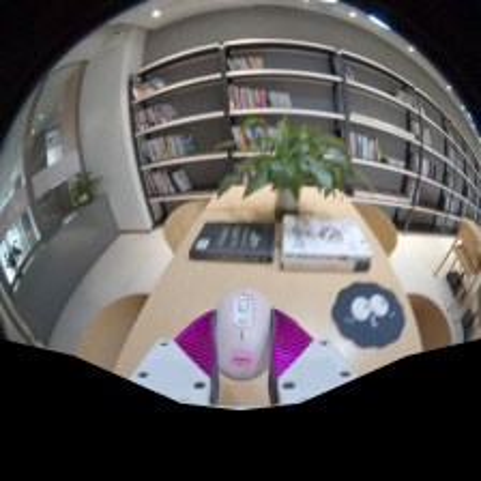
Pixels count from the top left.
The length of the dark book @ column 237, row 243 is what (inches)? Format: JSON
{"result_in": 9.3}

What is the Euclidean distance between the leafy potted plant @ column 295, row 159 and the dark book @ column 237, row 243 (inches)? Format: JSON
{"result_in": 11.8}

